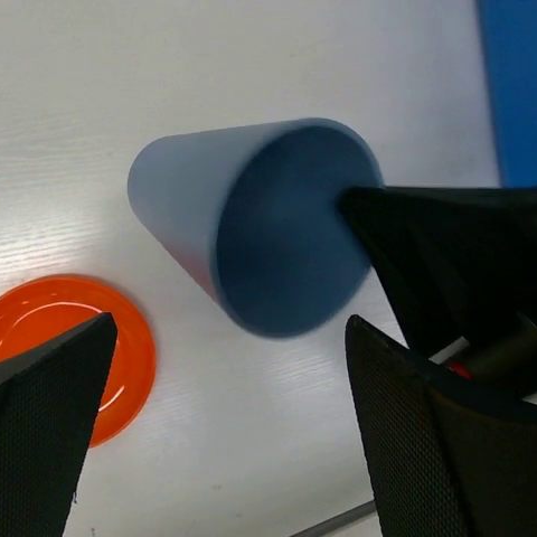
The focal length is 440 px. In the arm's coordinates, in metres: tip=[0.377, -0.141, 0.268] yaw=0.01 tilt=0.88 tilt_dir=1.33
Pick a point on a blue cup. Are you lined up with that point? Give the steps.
Blue cup: at (238, 200)
Spot straight below the gripper: (156, 280)
Offset right in the image ≈ 0.028 m
Offset up in the image ≈ 0.052 m
Image right, in the arm's axes = (cos(yaw), sin(yaw)) = (cos(0.01), sin(0.01)) = (1.000, 0.010)
Image up, in the arm's axes = (-sin(yaw), cos(yaw)) = (-0.010, 1.000)
Move = offset right × image right + offset up × image up = 0.028 × (1.000, 0.010) + 0.052 × (-0.010, 1.000) = (0.027, 0.052) m
Target = tip + move = (0.377, -0.141) + (0.027, 0.052) = (0.404, -0.089) m
Length of the move = √(0.027² + 0.052²) = 0.059 m
Lined up (within 0.02 m)? 0.059 ≥ 0.02, so no
